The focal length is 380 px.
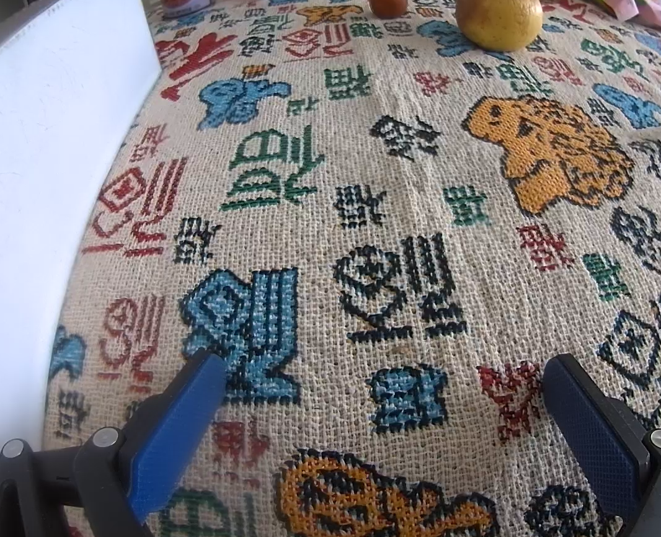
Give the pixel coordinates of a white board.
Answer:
(2,160)

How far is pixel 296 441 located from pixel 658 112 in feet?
0.980

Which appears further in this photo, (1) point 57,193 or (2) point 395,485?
(1) point 57,193

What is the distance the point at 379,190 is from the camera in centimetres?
15.6

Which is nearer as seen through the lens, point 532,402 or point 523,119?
point 532,402

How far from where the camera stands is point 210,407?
10.4 centimetres

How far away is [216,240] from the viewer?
0.151 meters

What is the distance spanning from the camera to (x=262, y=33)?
273mm

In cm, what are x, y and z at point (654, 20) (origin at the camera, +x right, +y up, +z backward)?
(39.3, 30.9, -26.9)

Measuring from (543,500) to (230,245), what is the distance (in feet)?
0.465

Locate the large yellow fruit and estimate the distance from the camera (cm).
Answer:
(498,12), 19.2 cm

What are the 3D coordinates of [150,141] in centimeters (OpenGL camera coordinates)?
(-10.8, 7.2, -20.0)

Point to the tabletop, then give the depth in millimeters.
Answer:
(418, 234), 140 millimeters

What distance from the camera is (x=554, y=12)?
287 millimetres

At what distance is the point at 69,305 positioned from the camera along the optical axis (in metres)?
0.141

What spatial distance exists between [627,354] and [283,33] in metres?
0.311

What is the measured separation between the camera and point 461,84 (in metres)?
0.199

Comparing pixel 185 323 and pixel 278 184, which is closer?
pixel 185 323

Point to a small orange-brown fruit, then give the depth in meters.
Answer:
(388,2), 0.253 meters

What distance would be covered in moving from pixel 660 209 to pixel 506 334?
0.117 m

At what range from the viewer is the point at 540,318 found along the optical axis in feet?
0.381
